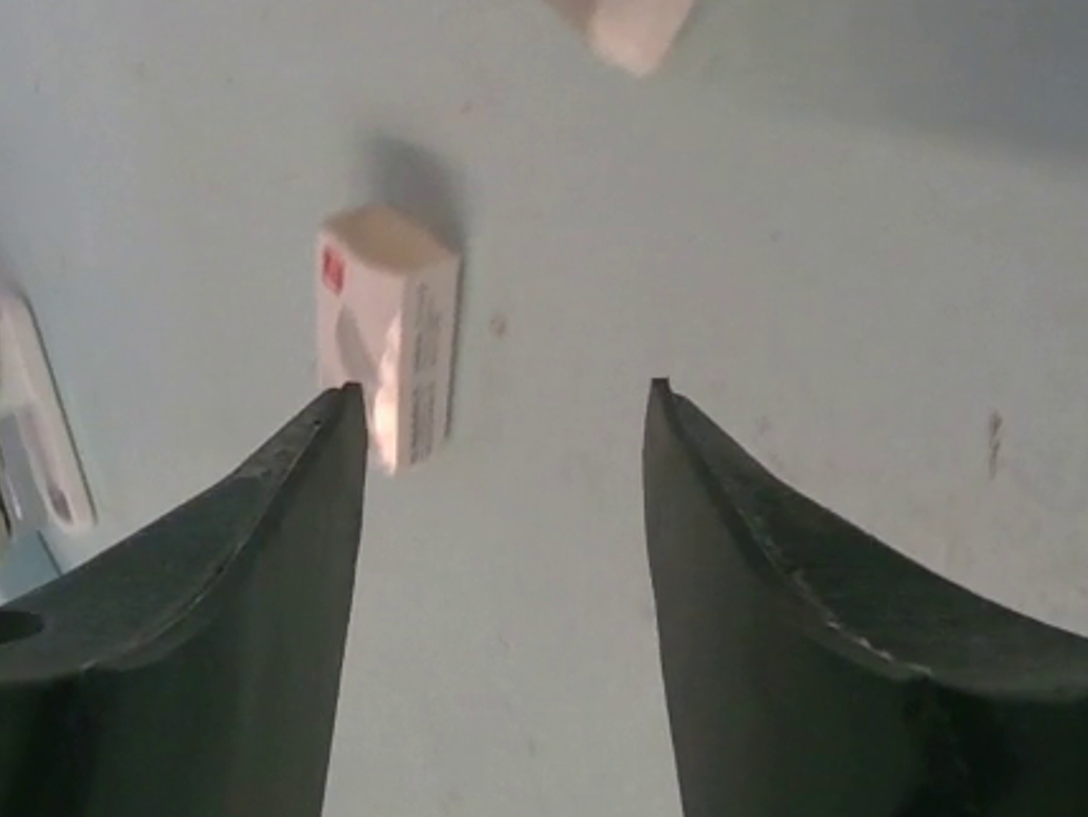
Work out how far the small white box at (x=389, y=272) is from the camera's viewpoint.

8.9 inches.

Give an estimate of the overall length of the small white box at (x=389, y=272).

2.4 inches.

